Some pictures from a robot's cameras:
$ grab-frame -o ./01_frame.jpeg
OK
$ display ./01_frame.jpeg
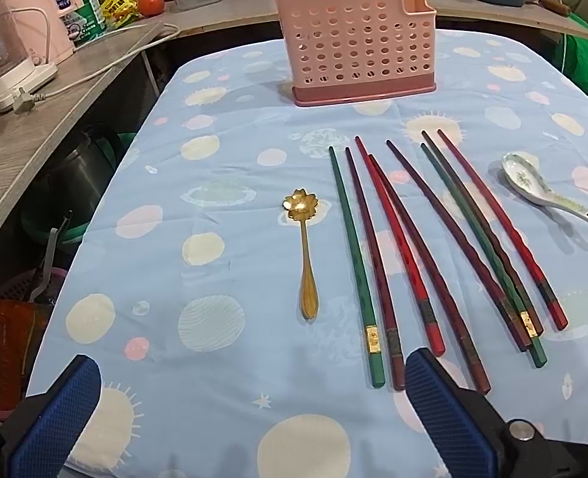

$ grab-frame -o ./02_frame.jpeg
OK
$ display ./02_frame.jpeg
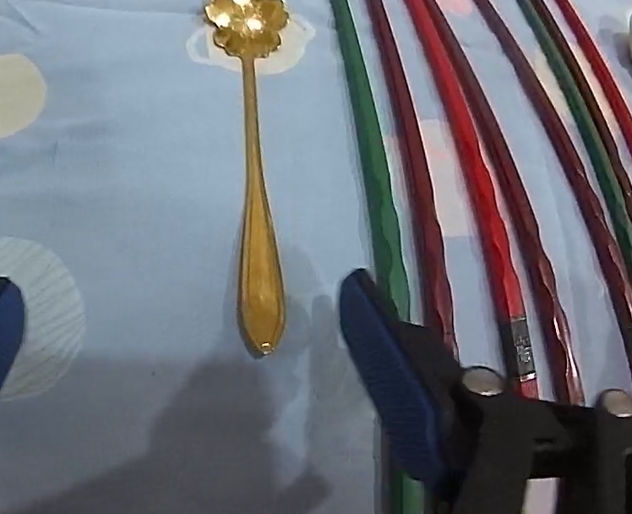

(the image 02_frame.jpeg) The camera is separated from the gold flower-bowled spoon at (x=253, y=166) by 5.9 inches.
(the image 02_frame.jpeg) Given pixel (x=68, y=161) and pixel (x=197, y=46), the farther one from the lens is pixel (x=197, y=46).
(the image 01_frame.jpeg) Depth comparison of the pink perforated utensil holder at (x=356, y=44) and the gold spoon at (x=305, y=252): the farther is the pink perforated utensil holder.
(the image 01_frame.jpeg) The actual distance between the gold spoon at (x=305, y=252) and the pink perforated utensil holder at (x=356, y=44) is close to 10.1 inches.
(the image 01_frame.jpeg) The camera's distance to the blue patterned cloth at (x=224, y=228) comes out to 12.2 inches.
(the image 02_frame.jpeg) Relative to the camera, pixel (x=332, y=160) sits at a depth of 6.2 inches.
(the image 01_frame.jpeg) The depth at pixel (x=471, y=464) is 2.7 inches.
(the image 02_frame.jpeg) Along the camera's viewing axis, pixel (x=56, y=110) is 5.4 inches out.
